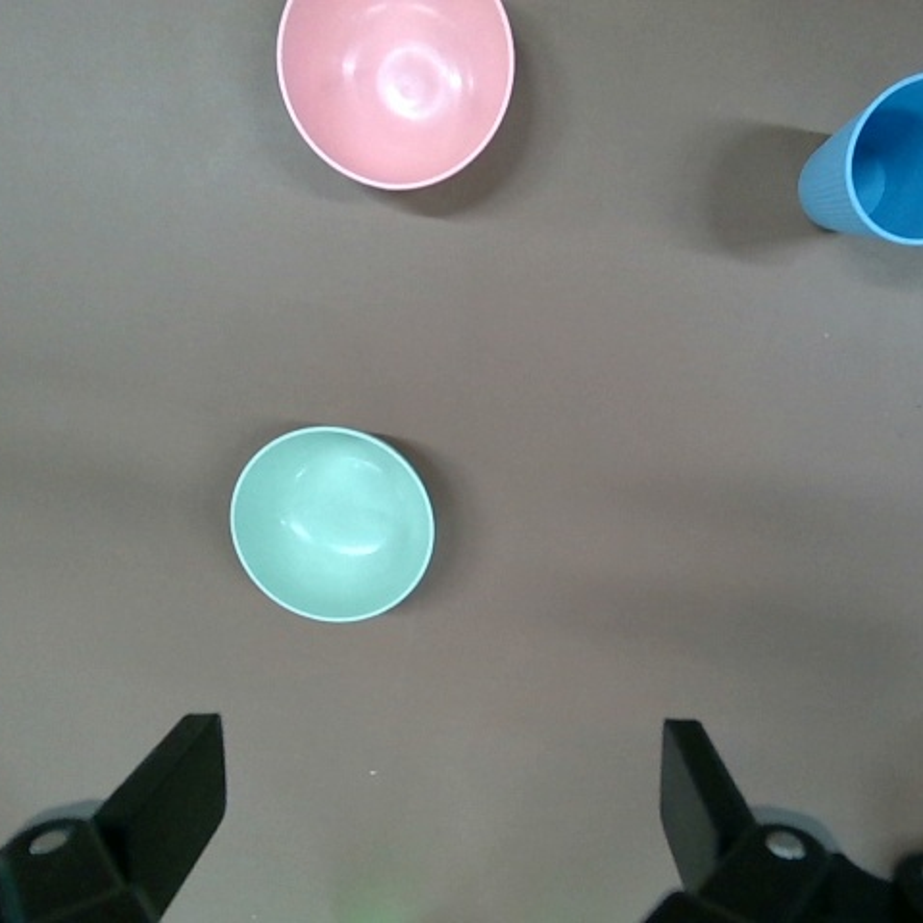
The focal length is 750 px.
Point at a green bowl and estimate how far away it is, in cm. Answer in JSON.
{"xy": [329, 510], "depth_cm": 53.7}
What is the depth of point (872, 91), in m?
0.46
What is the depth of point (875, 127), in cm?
44.0
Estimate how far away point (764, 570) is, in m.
0.54
